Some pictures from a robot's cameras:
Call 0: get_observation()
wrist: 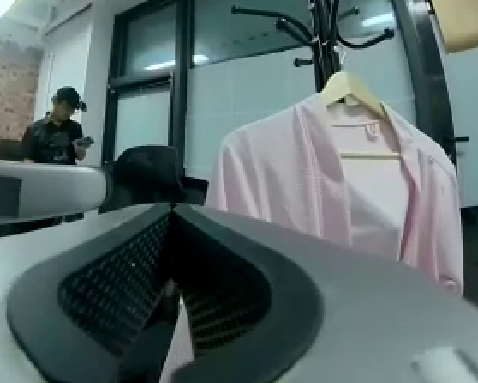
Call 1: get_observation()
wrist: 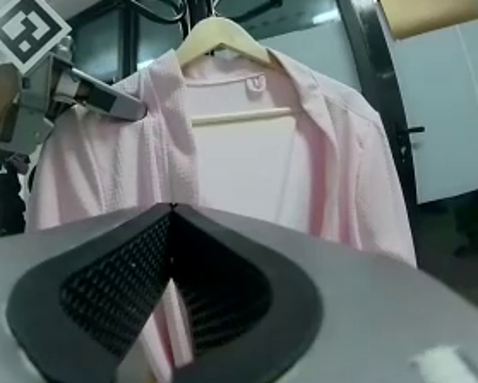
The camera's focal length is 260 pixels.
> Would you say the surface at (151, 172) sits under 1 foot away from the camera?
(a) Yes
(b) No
(a) Yes
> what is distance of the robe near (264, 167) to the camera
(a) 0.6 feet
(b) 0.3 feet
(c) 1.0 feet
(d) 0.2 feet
(c) 1.0 feet
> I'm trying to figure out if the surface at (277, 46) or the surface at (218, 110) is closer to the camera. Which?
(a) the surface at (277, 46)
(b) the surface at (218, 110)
(b) the surface at (218, 110)
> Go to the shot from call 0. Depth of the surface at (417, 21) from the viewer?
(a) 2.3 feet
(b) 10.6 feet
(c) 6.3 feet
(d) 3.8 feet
(d) 3.8 feet
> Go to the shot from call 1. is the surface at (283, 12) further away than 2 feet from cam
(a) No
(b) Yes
(b) Yes
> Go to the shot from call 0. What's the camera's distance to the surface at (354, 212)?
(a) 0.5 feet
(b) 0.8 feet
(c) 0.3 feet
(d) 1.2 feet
(d) 1.2 feet
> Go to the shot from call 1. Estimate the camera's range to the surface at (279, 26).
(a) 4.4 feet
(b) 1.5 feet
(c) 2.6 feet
(a) 4.4 feet
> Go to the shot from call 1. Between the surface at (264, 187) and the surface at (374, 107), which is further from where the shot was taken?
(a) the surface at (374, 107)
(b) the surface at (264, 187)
(a) the surface at (374, 107)
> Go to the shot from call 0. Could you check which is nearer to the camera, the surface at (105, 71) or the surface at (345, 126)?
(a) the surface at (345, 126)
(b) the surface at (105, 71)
(a) the surface at (345, 126)
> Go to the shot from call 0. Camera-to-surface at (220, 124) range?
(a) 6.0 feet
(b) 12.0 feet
(a) 6.0 feet
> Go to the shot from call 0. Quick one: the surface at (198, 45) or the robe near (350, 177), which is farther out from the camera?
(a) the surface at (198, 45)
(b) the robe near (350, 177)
(a) the surface at (198, 45)
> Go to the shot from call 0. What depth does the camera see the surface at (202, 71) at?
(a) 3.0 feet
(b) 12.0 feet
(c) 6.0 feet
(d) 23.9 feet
(c) 6.0 feet
